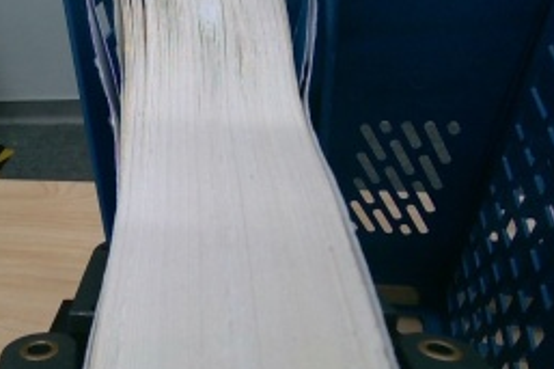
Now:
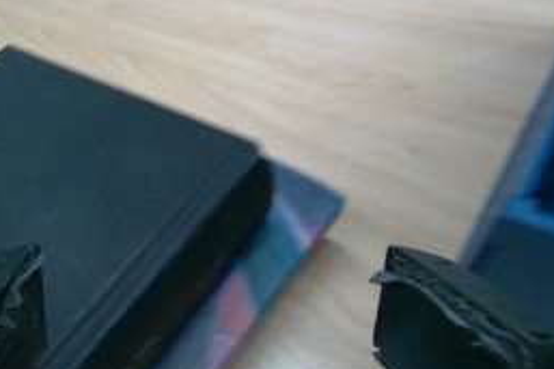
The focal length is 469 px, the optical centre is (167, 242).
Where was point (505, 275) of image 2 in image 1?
out of view
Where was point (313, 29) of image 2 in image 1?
[29, 304]
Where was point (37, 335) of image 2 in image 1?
on the gripper
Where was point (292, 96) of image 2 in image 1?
out of view
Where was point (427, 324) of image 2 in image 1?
on the gripper
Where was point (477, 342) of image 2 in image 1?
on the gripper
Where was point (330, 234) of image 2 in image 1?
out of view
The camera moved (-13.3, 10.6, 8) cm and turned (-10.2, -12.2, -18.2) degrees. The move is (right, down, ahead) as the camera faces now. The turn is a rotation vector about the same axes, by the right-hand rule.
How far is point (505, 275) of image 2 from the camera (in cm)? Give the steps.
Match in image 1: out of view, so can't triangulate
Depth by eye ≈ 12.9 cm
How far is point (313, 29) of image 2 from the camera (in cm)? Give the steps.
Match in image 1: (29, 304)
Lens distortion: small
With the camera's turn undone = (29, 304) rotated by (10.2, 12.2, 18.2) degrees = (132, 192)
Parallax in x = 132 - 313 = -181 px
Pixels from centre = 132 - 167 = -35 px
Depth = (focal length * move right - pixels from centre * move ahead) / parallax = (469 * (-13.3) - (-35) * 8) / (-181) = (-6237.7 - (-280)) / (-181) = -5957.7 / (-181) = 32.9 cm
